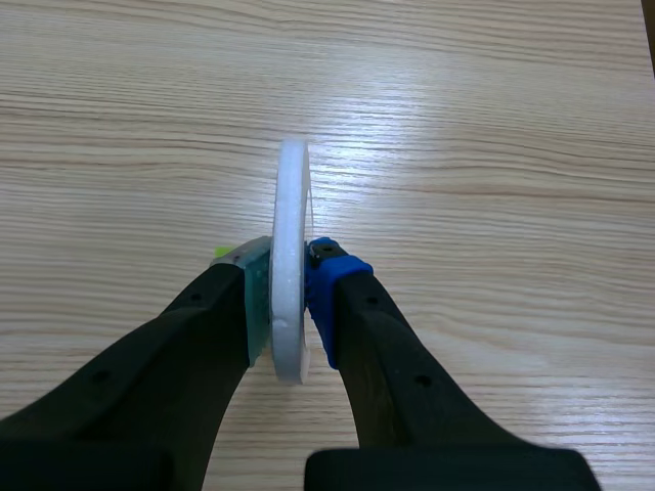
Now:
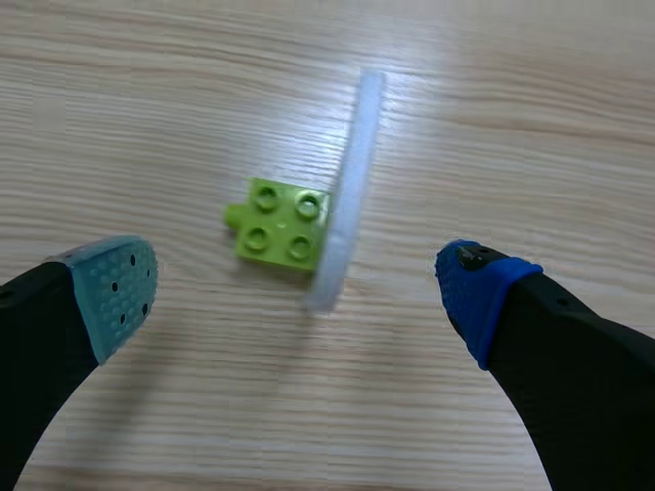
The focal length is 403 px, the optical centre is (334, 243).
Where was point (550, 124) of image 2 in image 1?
[515, 186]
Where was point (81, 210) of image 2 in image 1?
[76, 300]
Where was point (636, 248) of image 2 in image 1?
[608, 300]
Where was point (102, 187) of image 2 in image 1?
[96, 277]
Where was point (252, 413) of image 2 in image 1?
out of view
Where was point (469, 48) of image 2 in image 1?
[433, 121]
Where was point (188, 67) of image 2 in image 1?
[173, 158]
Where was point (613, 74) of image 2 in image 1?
[571, 135]
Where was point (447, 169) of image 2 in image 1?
[420, 237]
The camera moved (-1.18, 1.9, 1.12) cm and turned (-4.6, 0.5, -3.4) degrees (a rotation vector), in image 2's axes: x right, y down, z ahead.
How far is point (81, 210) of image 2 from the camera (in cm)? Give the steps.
Match in image 1: (76, 300)
Lens distortion: small
Without the rotation = (76, 300) rotated by (4.6, -0.5, 3.4) degrees = (71, 252)
Shift in y = 252 - 210 = 42 px
Pixels from centre = 252 - 243 = 9 px
Depth = (focal length * move down - pixels from centre * move ahead) / shift = (403 * 1.9 - 9 * 1.12) / 42 = (765.7 - 10.08) / 42 = 755.62 / 42 = 18.0 cm
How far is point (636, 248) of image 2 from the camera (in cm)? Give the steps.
Match in image 1: (608, 300)
Lens distortion: small
Without the rotation = (608, 300) rotated by (4.6, -0.5, 3.4) degrees = (597, 283)
Shift in x = 597 - 636 = -39 px
Pixels from centre = 597 - 334 = 263 px
Depth = (focal length * move right - pixels from centre * move ahead) / shift = (403 * (-1.18) - 263 * 1.12) / (-39) = (-475.54 - 294.56) / (-39) = -770.1 / (-39) = 19.7 cm
